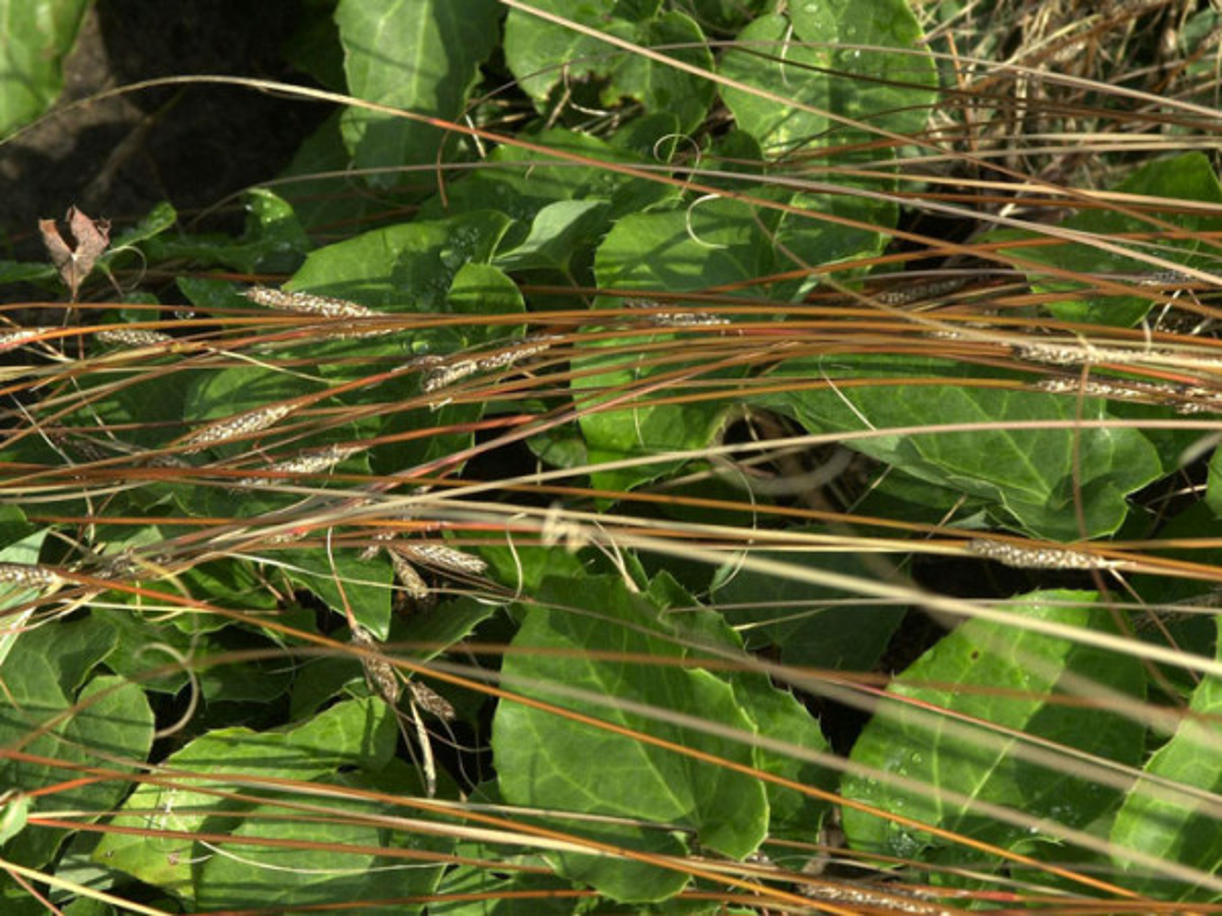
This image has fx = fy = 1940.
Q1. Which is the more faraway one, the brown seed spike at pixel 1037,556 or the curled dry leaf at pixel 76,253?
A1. curled dry leaf

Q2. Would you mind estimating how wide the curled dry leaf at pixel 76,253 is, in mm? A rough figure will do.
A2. 13

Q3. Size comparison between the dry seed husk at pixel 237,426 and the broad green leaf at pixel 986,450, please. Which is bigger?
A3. broad green leaf

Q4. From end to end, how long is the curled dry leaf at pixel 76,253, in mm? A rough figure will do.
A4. 18

